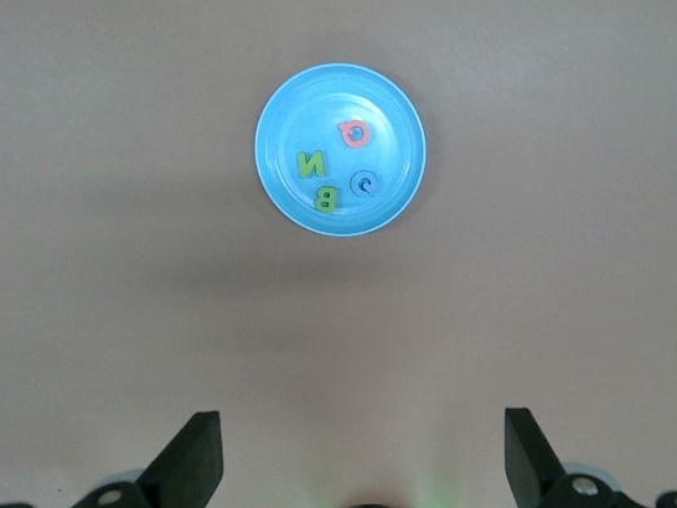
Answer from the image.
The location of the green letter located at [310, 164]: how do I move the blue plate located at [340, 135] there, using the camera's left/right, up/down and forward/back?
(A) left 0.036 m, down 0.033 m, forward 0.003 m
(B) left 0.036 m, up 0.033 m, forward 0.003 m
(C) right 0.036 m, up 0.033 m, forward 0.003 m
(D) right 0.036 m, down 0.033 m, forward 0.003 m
A
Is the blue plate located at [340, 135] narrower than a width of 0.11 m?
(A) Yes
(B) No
B
